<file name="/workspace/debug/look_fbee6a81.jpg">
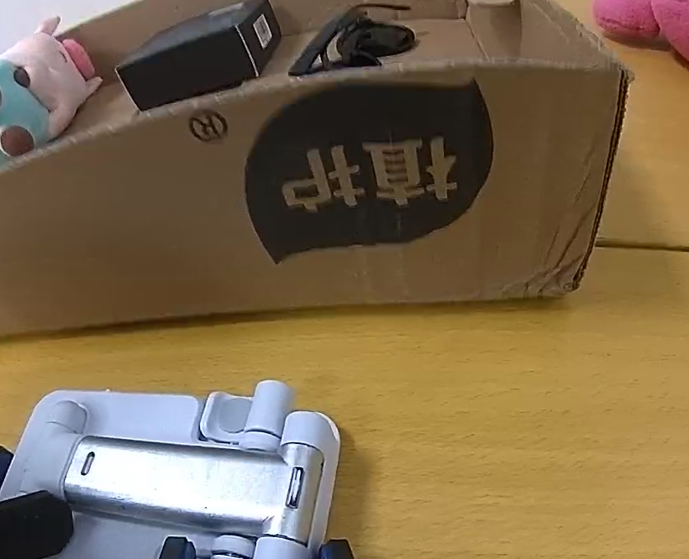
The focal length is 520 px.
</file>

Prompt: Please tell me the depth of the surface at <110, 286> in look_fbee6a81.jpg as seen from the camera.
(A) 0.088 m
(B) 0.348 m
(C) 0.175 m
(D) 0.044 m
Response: C

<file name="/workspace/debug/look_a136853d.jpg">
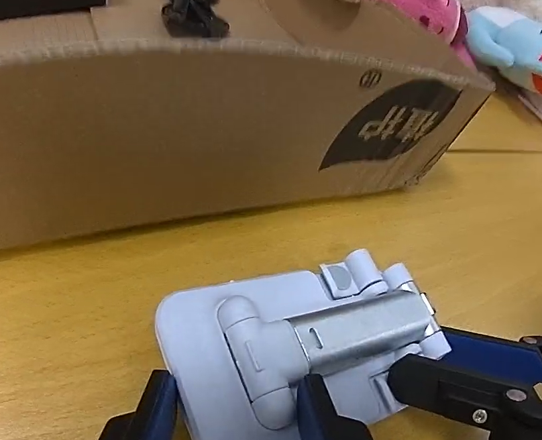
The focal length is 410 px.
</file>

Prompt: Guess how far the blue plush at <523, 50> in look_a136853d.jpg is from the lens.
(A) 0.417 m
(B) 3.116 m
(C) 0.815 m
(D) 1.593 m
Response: A

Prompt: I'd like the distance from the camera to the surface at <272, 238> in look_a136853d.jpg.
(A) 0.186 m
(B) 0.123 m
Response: A

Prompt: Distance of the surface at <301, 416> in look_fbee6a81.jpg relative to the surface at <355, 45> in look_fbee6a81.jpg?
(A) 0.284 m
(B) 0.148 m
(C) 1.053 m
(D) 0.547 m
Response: A

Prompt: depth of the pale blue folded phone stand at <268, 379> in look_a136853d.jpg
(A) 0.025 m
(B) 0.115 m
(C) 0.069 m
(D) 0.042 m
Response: B

